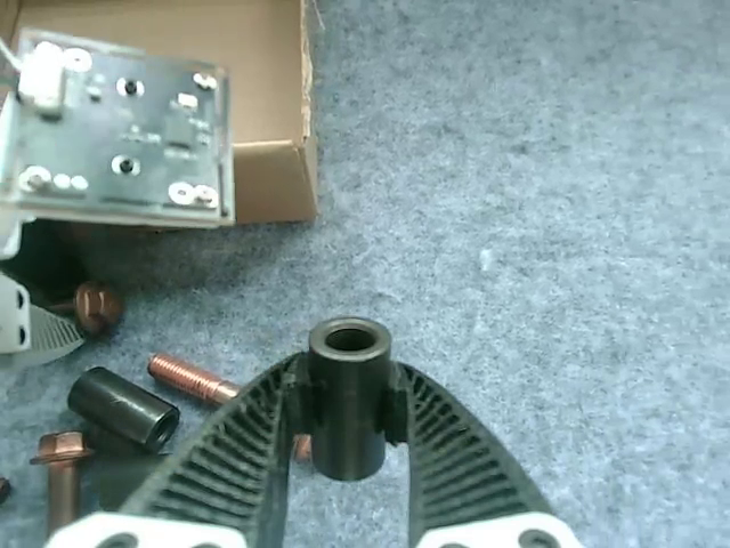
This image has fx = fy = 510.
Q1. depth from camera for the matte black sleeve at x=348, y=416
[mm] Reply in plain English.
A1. From the lens, the matte black sleeve at x=348, y=416 is about 111mm away.

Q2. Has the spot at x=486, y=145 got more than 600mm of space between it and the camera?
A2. no

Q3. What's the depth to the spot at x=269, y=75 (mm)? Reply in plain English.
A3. The spot at x=269, y=75 sits 242mm from the camera.

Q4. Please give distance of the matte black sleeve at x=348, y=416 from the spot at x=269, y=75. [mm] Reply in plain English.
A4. Measured in 3D, the distance from the matte black sleeve at x=348, y=416 to the spot at x=269, y=75 is 185mm.

